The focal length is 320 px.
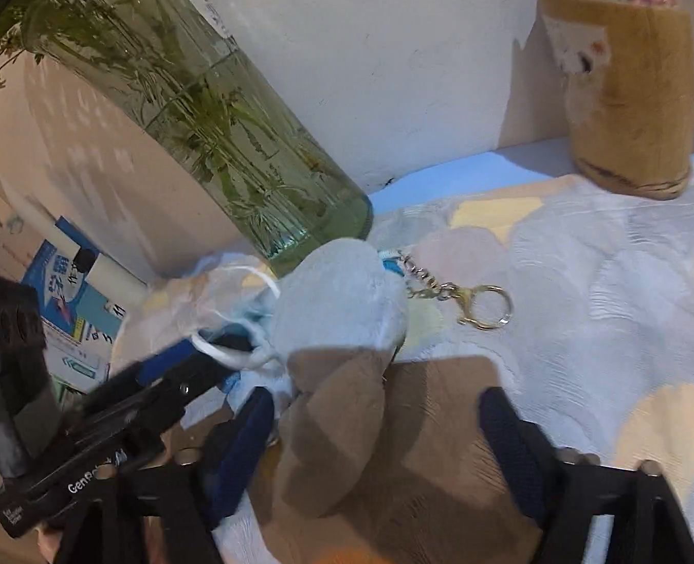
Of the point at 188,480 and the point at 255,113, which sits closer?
the point at 188,480

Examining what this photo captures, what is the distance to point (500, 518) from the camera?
0.08 meters

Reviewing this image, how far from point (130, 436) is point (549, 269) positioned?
0.19 metres

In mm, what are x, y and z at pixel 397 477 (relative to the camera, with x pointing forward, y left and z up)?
(113, -20, -81)

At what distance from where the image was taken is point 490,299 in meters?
0.14

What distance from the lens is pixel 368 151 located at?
242 mm

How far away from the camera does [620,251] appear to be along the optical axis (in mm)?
109

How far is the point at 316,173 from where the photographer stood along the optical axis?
206 millimetres

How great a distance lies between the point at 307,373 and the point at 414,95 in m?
0.20

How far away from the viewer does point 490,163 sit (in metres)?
0.21

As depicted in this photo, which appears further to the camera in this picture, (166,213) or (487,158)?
(166,213)

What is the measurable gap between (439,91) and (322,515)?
0.27m

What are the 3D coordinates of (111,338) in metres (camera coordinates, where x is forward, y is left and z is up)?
(0.400, 0.381, -0.080)

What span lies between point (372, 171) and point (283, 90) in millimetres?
101

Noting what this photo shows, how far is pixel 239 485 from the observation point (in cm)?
7.4

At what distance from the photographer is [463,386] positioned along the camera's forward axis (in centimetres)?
12.2

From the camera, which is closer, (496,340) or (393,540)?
(393,540)

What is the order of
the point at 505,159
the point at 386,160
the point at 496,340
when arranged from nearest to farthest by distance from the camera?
the point at 496,340
the point at 505,159
the point at 386,160

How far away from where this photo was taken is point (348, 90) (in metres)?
0.20

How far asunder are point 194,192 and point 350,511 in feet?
1.04

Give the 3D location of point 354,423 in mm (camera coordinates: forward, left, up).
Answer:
(105, -2, -50)

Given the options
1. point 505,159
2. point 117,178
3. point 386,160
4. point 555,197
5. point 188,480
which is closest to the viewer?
point 188,480

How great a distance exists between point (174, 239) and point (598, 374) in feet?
1.42
